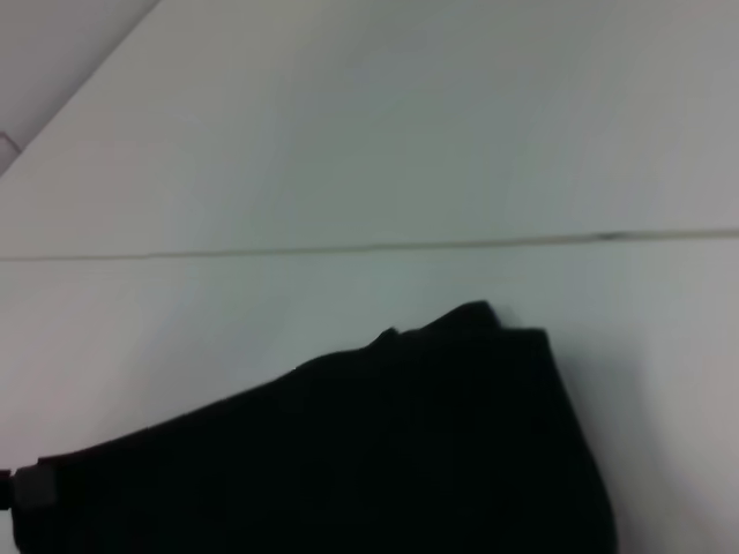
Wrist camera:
Prompt: what's the real distance the spot at (232, 343) to the spot at (263, 358)
Response: 0.031m.

Prompt: What's the z-distance of the spot at (661, 514) from the camera?
Response: 0.251m.

Prompt: At what distance from the camera does the spot at (232, 343) appear?
Response: 0.418m.

Prompt: Answer this for the image: the spot at (569, 203) closer to the camera than the spot at (338, 396)?
Response: No.

Prompt: How far off is the spot at (569, 203) from the spot at (661, 514)?
Response: 0.174m.

